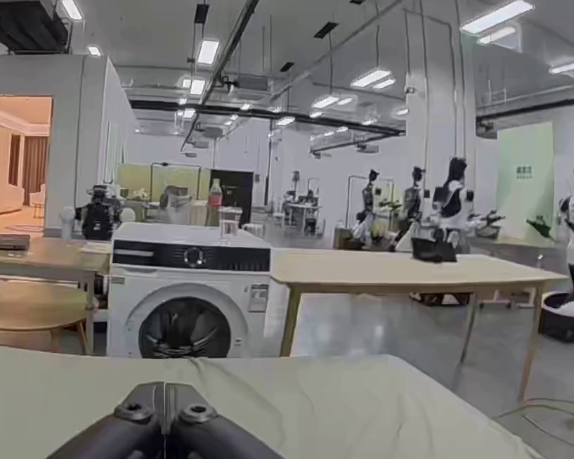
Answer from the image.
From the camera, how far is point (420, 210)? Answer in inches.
That's 213.7 in.
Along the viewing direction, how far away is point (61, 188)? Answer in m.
It's roughly 5.470 m from the lens.
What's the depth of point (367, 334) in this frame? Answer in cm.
Around 329.0 cm.
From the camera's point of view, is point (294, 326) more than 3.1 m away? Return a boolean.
false
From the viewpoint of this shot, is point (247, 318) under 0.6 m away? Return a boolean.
false
